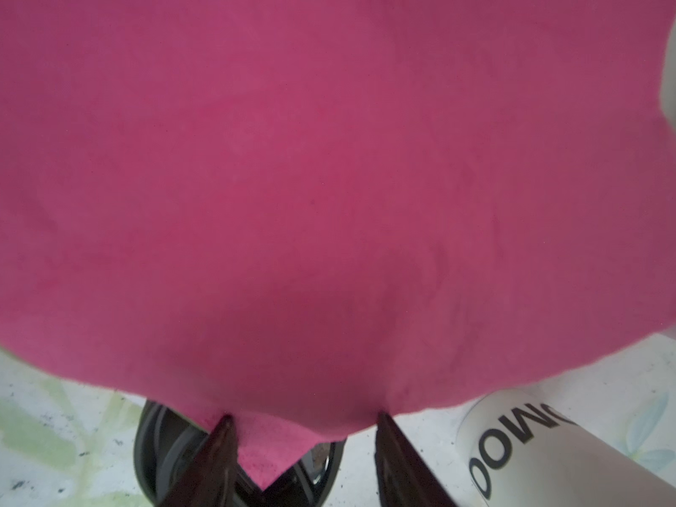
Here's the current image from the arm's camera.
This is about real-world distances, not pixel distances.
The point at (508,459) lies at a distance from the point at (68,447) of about 21.6 cm.
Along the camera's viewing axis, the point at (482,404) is 18.3 cm out.
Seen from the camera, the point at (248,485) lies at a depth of 10.6 cm.
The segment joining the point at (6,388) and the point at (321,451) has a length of 13.3 cm.
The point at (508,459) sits 15.5 cm from the camera.
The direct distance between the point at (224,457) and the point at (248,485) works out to 5.1 cm.
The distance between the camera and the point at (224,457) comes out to 7.0 cm.
